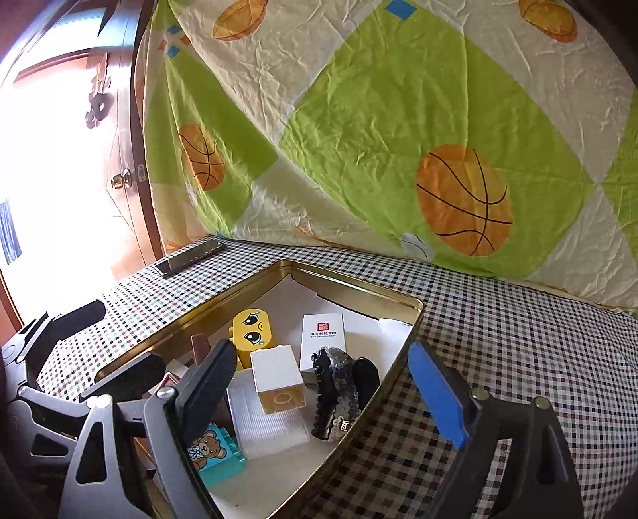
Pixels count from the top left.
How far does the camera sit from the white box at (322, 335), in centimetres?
It's roughly 22.6 cm from the lens.
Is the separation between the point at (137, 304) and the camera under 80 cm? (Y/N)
Y
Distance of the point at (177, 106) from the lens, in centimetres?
I'd say 39.2 cm.
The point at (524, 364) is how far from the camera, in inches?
Estimated at 7.6 in.
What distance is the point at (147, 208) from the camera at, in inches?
Maybe 23.0 in.
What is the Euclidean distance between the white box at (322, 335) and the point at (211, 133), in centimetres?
Somewhere around 45.8 cm.
